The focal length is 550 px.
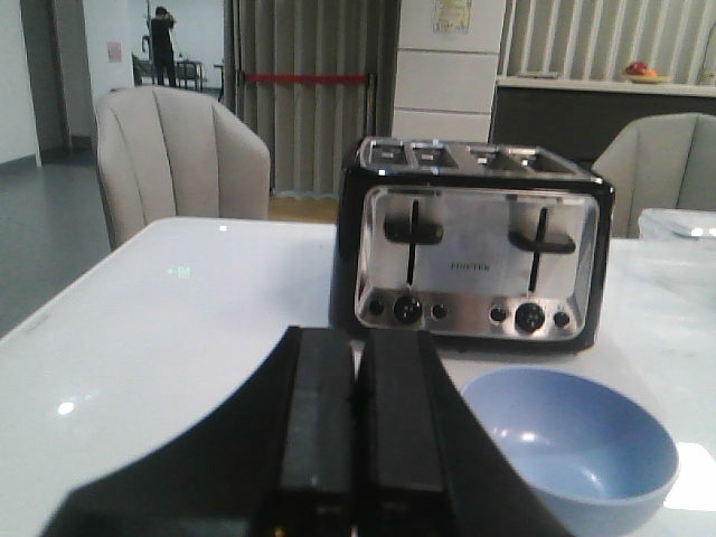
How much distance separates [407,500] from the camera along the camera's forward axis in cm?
7.0

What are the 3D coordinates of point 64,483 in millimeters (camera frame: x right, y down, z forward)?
(-189, 154, 354)

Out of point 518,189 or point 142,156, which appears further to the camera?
point 142,156

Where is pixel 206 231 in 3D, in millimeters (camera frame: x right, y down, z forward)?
(-240, -20, 864)

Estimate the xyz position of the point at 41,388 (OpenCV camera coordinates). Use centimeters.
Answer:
(-25.7, 11.8, 44.9)

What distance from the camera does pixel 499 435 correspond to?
0.40 m

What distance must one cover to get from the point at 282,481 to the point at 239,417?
0.047ft

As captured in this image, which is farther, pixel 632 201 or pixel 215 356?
pixel 632 201

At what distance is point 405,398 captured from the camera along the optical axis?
0.09 meters

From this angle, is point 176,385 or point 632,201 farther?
point 632,201

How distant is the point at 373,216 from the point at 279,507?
0.43m

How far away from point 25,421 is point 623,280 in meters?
0.71

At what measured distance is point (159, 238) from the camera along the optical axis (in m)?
0.82

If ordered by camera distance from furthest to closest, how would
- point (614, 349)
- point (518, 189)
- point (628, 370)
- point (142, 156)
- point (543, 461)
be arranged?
point (142, 156) > point (614, 349) > point (628, 370) > point (518, 189) > point (543, 461)

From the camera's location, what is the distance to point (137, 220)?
1447mm

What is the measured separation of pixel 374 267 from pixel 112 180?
42.05 inches

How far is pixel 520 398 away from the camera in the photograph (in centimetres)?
40.9

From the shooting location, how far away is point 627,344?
583 millimetres

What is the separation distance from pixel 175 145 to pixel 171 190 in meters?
0.13

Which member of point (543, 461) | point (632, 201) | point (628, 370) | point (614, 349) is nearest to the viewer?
point (543, 461)

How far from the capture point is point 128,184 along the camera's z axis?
4.660 feet

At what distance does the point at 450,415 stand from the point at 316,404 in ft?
0.07

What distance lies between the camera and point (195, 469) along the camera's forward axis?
0.07m
